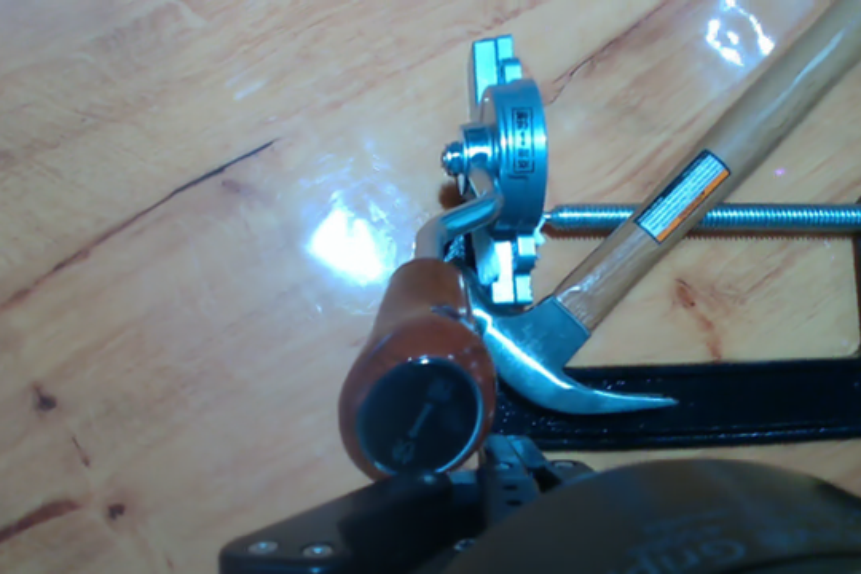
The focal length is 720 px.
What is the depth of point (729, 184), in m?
0.386
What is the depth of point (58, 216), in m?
0.420
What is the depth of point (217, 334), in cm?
41.5
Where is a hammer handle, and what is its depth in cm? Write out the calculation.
Pixel: (807, 70)
Edge pixels: (704, 136), (747, 176)
Size in the image = sqrt((747 - 704)^2 + (176 - 136)^2) = 59 px
True size ≈ 3.2 cm
Depth = focal length * true size / size in the image = 720 * 3.2 / 59 = 39.1 cm
